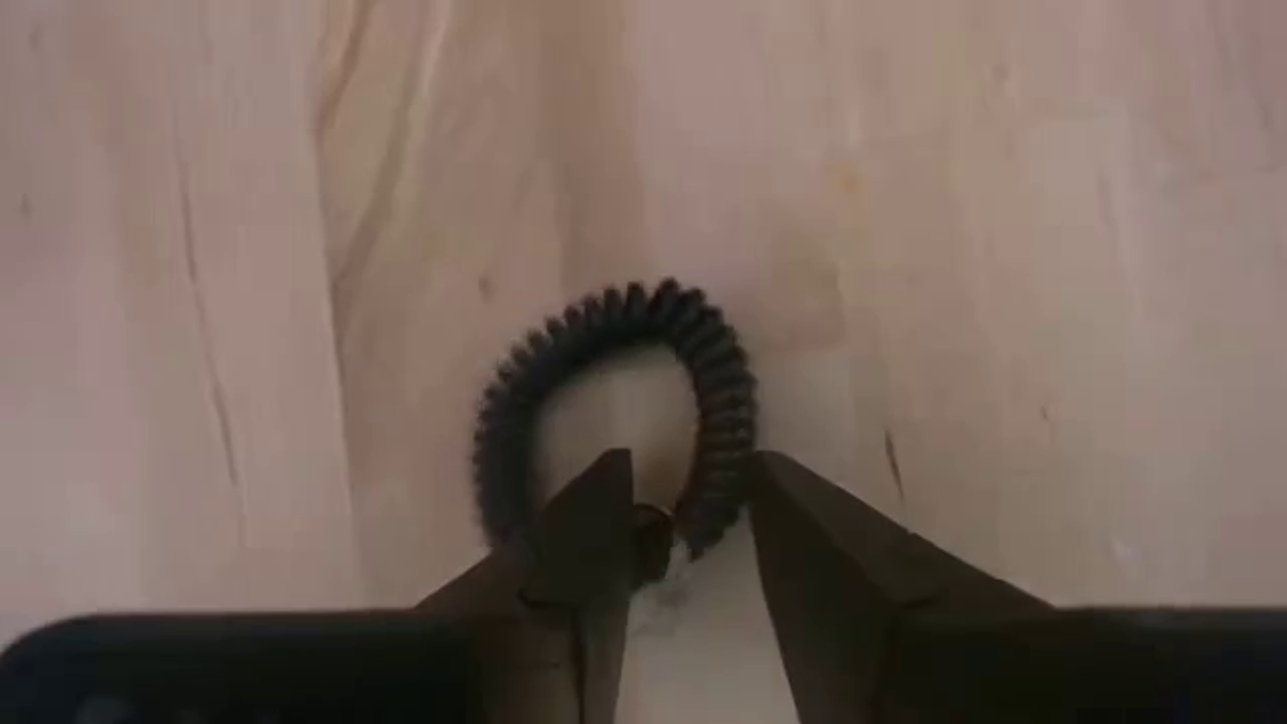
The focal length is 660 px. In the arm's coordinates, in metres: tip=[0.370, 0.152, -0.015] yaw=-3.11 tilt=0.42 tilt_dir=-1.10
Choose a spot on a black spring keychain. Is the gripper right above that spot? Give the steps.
Black spring keychain: pixel (618, 320)
Spot straight below the gripper: (700, 477)
Gap right in the picture ≈ -0.011 m
Gap up in the picture ≈ 0.025 m
Picture right, in the arm's axes = (cos(yaw), sin(yaw)) = (cos(-3.11), sin(-3.11)) = (-1.000, -0.032)
Picture up, in the arm's axes = (-sin(yaw), cos(yaw)) = (0.032, -1.000)
Move = gap right × picture right + gap up × picture up = -0.011 × (-1.000, -0.032) + 0.025 × (0.032, -1.000) = (0.012, -0.025) m
New position = tip + move = (0.370, 0.152) + (0.012, -0.025) = (0.382, 0.127) m
Distance to move = √(0.012² + (-0.025)²) = 0.028 m
Lined up (within 0.02 m)? 0.028 ≥ 0.02, so no
